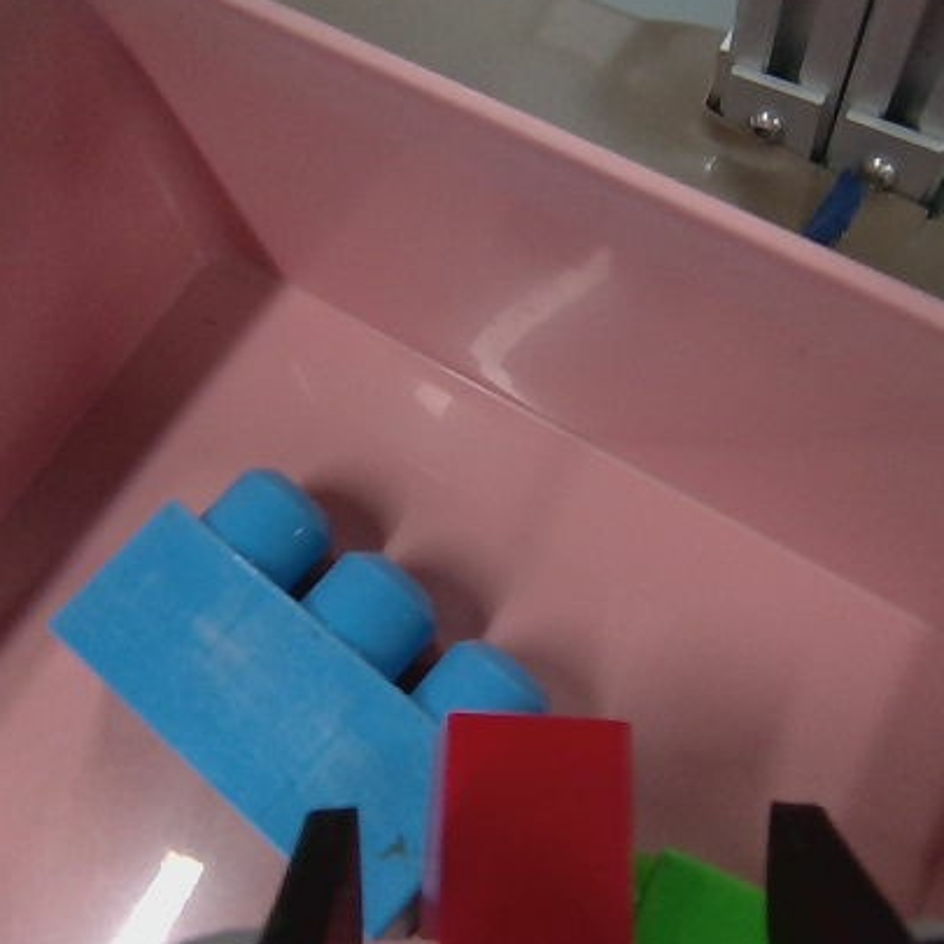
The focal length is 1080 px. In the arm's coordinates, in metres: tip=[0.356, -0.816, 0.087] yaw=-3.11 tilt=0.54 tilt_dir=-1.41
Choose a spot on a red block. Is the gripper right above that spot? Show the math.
Red block: pixel (537, 842)
Going straight down, the gripper lands at: (562, 861)
Offset right in the image ~ -0.004 m
Offset up in the image ~ 0.002 m
Image right, in the arm's axes = (cos(yaw), sin(yaw)) = (cos(-3.11), sin(-3.11)) = (-1.000, -0.032)
Image up, in the arm's axes = (-sin(yaw), cos(yaw)) = (0.032, -1.000)
Move = offset right * image right + offset up * image up = -0.004 * (-1.000, -0.032) + 0.002 * (0.032, -1.000) = (0.004, -0.002) m
Goal = tip + move = (0.356, -0.816) + (0.004, -0.002) = (0.360, -0.818) m
Length of the move = sqrt(0.004**2 + (-0.002)**2) = 0.004 m
Lined up (within 0.02 m)? 0.004 < 0.02, so yes
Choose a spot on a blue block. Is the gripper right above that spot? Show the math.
Blue block: pixel (257, 635)
Going straight down, the gripper lands at: (562, 861)
Offset right in the image ~ -0.062 m
Offset up in the image ~ 0.049 m
Image right, in the arm's axes = (cos(yaw), sin(yaw)) = (cos(-3.11), sin(-3.11)) = (-1.000, -0.032)
Image up, in the arm's axes = (-sin(yaw), cos(yaw)) = (0.032, -1.000)
Move = offset right * image right + offset up * image up = -0.062 * (-1.000, -0.032) + 0.049 * (0.032, -1.000) = (0.064, -0.047) m
Goal = tip + move = (0.356, -0.816) + (0.064, -0.047) = (0.420, -0.863) m
Length of the move = sqrt(0.064**2 + (-0.047)**2) = 0.079 m
Lined up (within 0.02 m)? 0.079 >= 0.02, so no
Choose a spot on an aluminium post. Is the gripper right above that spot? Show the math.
Aluminium post: pixel (863, 26)
Going straight down, the gripper lands at: (562, 861)
Offset right in the image ~ 0.076 m
Offset up in the image ~ 0.179 m
Image right, in the arm's axes = (cos(yaw), sin(yaw)) = (cos(-3.11), sin(-3.11)) = (-1.000, -0.032)
Image up, in the arm's axes = (-sin(yaw), cos(yaw)) = (0.032, -1.000)
Move = offset right * image right + offset up * image up = 0.076 * (-1.000, -0.032) + 0.179 * (0.032, -1.000) = (-0.070, -0.181) m
Goal = tip + move = (0.356, -0.816) + (-0.070, -0.181) = (0.286, -0.997) m
Length of the move = sqrt((-0.070)**2 + (-0.181)**2) = 0.194 m
Lined up (within 0.02 m)? 0.194 >= 0.02, so no
